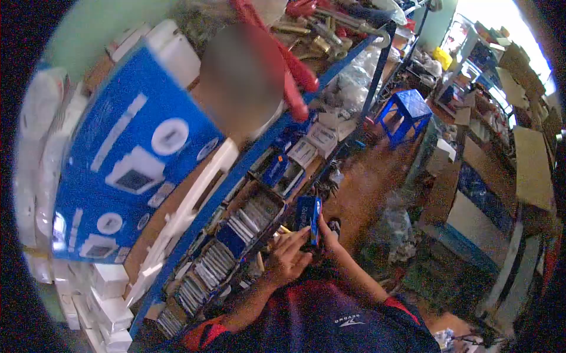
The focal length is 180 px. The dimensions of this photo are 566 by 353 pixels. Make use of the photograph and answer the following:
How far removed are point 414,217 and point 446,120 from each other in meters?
1.34

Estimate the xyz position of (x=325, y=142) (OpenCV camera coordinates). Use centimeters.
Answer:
(14.0, -14.2, 73.7)

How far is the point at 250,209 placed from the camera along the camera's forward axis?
693mm

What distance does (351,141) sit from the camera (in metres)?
1.40

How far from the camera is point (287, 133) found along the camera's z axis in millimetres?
710

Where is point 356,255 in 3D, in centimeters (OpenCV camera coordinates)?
(46.7, 56.8, 115.8)

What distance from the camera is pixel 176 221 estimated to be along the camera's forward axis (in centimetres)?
15.4

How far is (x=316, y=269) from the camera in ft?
1.33

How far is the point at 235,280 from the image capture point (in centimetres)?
60.7

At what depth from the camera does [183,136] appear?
6.73 inches

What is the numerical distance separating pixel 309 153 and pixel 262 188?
0.23 meters

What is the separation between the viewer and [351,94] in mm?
735

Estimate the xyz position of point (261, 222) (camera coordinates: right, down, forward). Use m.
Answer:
(-0.117, 0.174, 0.667)

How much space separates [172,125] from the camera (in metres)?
0.15

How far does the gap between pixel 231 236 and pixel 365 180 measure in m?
1.10
